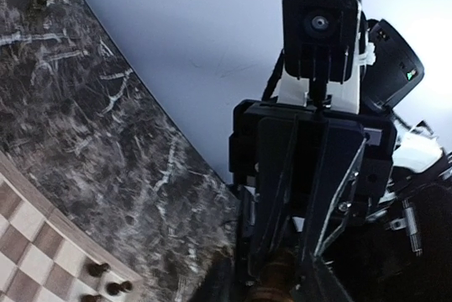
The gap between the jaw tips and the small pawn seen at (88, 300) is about 24.6 centimetres.
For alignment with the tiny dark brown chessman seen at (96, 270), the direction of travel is left.
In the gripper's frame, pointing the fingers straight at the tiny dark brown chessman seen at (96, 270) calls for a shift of 17.6 centimetres to the left and 15.6 centimetres down.
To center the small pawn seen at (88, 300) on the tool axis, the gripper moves 17.4 centimetres to the left and 16.5 centimetres down.
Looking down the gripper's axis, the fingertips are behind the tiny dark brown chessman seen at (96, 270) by 8.9 centimetres.
